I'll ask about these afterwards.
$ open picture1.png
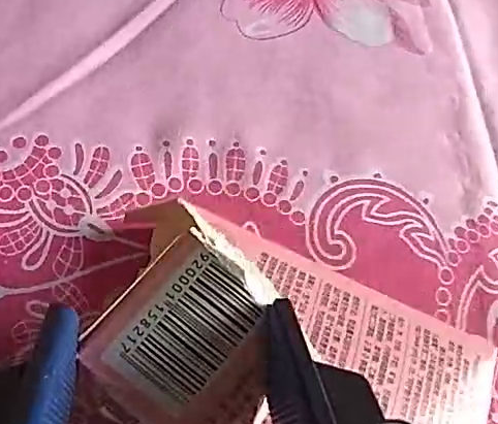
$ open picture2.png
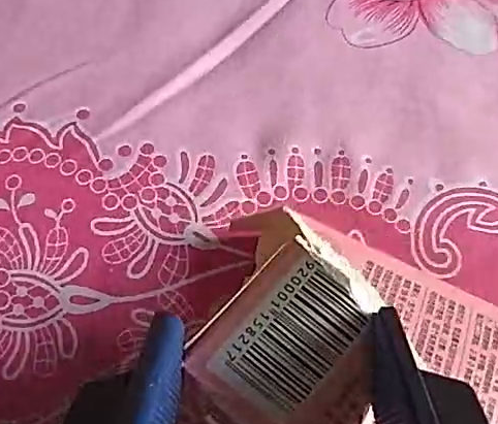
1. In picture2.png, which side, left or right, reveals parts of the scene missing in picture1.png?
Left
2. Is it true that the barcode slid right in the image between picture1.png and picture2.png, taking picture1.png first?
Yes
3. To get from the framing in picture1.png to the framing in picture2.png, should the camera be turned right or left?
Left
